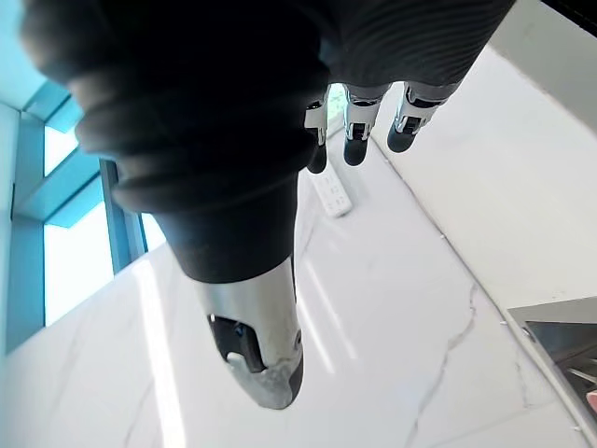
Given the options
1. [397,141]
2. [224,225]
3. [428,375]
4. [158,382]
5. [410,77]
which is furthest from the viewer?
[158,382]

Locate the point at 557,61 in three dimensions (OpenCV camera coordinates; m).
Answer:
(0.198, -0.129, 0.202)

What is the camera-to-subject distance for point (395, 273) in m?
0.708

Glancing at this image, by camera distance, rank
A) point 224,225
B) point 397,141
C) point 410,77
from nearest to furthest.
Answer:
point 224,225
point 410,77
point 397,141

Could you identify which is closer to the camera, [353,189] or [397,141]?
[397,141]

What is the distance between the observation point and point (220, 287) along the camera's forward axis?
6.5cm

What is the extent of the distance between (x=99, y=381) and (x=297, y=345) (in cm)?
120.5

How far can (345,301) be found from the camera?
744 millimetres

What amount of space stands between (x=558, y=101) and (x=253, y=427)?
800 mm

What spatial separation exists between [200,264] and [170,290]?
955 mm

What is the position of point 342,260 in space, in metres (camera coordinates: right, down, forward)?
(0.144, 0.071, 0.778)

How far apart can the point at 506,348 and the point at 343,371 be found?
13.85 inches

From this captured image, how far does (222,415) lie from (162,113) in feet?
2.802

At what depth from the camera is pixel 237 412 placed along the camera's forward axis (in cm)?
71.4

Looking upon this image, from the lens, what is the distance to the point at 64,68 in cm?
4.6

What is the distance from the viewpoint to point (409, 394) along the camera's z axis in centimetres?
62.6

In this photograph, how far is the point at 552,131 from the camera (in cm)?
21.7

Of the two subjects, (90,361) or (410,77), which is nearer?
(410,77)

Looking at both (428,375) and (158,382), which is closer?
(428,375)

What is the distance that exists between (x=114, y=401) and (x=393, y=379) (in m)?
0.869

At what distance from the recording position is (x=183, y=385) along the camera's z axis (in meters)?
0.807

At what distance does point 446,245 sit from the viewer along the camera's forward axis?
671 millimetres

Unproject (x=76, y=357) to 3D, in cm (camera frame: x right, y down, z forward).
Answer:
(-81.7, 46.4, 106.5)
